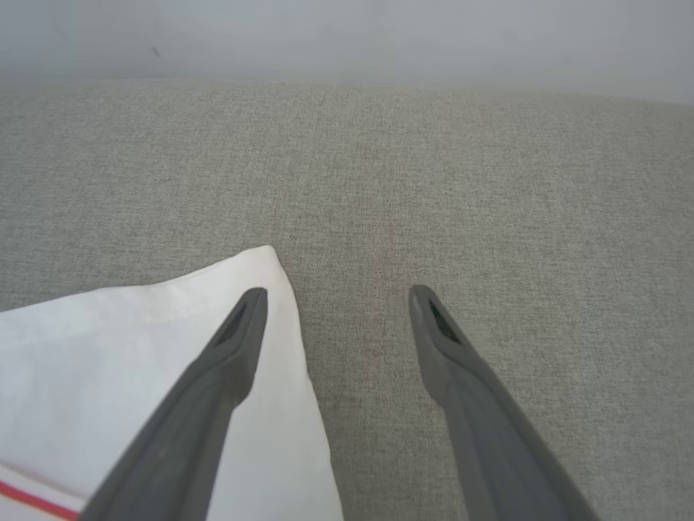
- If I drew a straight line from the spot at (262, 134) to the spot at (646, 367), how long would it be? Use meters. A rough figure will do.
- Just about 0.22 meters.
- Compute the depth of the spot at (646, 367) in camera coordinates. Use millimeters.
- Looks like 149 millimeters.
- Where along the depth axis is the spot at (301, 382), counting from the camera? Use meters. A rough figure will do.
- 0.14 meters from the camera.
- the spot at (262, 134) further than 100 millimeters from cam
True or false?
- True
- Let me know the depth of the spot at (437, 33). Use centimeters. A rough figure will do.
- I'd estimate 33 centimeters.
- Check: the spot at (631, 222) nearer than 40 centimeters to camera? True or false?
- True
